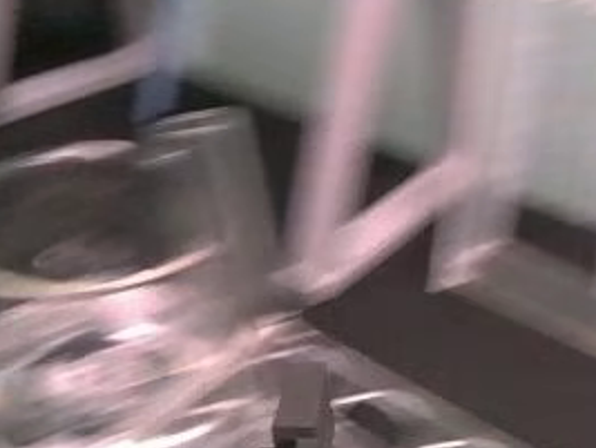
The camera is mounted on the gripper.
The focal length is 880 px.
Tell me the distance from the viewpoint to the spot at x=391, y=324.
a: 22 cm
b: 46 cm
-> b: 46 cm
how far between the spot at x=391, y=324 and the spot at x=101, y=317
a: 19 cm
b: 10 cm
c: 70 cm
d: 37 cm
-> a: 19 cm
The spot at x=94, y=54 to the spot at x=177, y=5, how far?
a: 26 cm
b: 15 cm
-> a: 26 cm
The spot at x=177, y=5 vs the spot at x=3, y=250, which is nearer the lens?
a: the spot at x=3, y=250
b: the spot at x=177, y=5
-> a: the spot at x=3, y=250
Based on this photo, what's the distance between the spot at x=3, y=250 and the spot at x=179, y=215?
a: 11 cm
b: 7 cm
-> b: 7 cm
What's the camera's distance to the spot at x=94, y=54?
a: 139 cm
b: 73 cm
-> b: 73 cm
